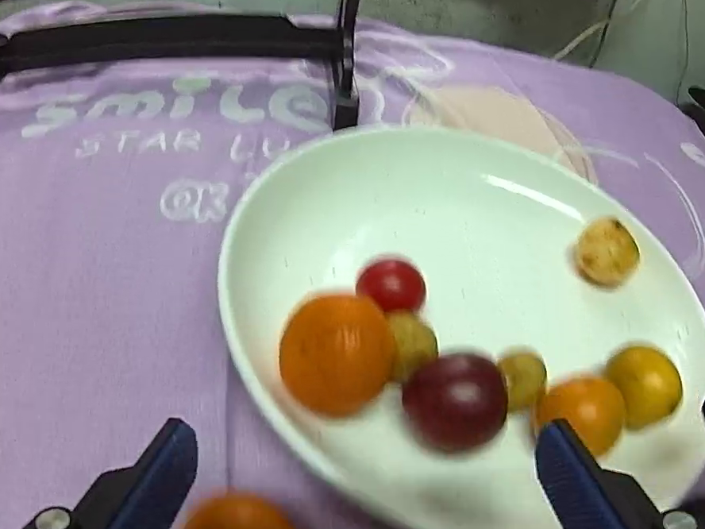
1. A puck slides from the white plate seen at [490, 218] horizontally toward the left border of the image. Will it go over the image's central vertical line?
Yes
2. If something struck the white plate seen at [490, 218] on its left as seen in the photo, would the white plate seen at [490, 218] move toward the middle or the edge of the frame?
The edge
